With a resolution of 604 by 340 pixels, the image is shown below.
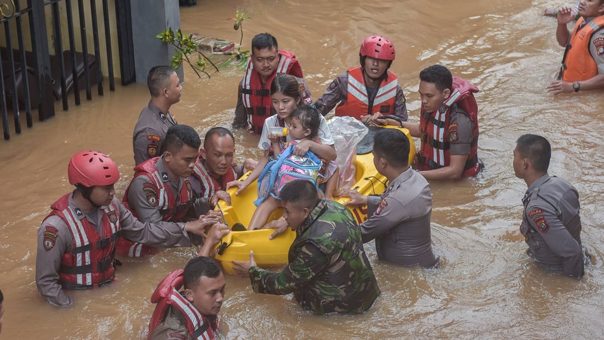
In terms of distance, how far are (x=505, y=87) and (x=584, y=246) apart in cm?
371

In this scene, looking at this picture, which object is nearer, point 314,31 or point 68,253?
point 68,253

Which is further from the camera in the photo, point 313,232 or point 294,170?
point 294,170

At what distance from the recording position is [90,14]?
28.0 ft

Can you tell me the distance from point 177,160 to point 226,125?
2.53m

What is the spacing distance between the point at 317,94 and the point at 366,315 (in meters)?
4.24

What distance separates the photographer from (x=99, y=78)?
324 inches

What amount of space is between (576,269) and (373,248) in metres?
1.51

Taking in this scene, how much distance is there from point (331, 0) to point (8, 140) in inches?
250

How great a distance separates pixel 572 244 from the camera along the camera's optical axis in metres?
4.77

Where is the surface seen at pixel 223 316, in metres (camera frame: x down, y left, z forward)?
(1.00, 0.53, 4.70)

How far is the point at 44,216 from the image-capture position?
5.82 m

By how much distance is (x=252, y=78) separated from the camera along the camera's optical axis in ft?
23.5

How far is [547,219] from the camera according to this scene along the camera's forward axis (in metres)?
4.74

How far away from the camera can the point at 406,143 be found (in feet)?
16.3

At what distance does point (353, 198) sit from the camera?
212 inches

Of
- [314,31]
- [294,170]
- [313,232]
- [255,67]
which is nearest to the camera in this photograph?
[313,232]

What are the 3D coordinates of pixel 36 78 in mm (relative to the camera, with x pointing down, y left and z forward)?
(-979, 2831, 7348)

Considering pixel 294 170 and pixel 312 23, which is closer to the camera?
pixel 294 170

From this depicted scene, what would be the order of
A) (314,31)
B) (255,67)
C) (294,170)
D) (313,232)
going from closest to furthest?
(313,232)
(294,170)
(255,67)
(314,31)

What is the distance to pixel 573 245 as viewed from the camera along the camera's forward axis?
4.77 meters

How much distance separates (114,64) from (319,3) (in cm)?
419

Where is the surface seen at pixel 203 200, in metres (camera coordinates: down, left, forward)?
(0.25, 0.81, 5.66)
